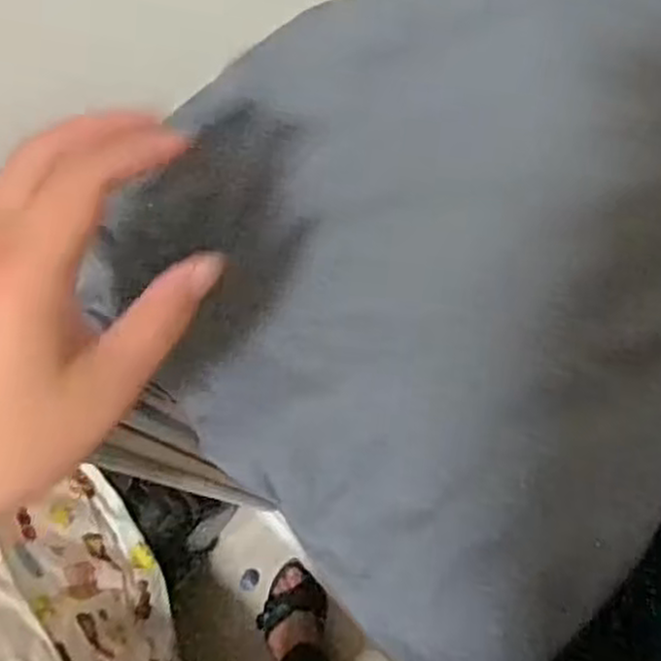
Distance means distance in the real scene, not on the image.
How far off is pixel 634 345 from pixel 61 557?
3.243 ft

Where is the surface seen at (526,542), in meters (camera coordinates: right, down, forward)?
(0.086, 0.089, 0.310)

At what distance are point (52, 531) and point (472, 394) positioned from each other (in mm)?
945

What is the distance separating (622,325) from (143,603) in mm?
1031

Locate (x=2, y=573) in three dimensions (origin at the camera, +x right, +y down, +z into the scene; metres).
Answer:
(-0.397, 0.289, 1.021)

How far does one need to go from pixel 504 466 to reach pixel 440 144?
0.548ft

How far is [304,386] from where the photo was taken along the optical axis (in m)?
0.343

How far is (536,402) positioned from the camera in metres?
0.317

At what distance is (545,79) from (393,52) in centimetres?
8.9

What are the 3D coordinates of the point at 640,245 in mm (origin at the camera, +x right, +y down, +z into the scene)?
(157, -42, 330)

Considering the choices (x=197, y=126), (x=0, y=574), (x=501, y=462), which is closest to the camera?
(x=501, y=462)

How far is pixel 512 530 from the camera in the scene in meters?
0.313

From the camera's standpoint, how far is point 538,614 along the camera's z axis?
302 mm

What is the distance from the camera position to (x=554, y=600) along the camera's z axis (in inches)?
11.81

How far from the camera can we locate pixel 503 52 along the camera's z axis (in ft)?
1.206

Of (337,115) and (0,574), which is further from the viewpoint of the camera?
(0,574)

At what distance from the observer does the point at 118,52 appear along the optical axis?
399 millimetres

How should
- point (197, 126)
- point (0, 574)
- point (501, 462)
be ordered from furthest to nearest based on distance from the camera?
point (0, 574), point (197, 126), point (501, 462)

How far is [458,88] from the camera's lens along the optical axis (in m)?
0.364

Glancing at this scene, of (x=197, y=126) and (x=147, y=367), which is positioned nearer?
(x=147, y=367)

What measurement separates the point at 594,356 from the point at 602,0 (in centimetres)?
21.7

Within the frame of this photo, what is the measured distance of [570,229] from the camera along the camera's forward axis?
0.341 metres
